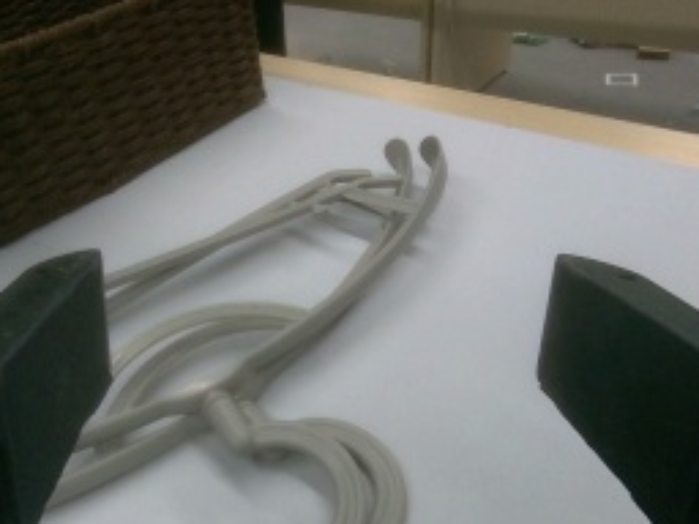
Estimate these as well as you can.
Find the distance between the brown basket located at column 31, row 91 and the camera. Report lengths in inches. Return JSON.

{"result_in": 13.5}

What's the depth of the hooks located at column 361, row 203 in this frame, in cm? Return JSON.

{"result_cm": 36.7}

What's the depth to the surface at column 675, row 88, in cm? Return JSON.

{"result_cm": 194.1}

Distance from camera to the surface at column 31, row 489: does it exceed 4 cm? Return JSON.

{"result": true}

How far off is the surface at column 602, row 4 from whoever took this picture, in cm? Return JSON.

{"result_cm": 143.5}

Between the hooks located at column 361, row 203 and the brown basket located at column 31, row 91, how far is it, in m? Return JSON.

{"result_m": 0.217}

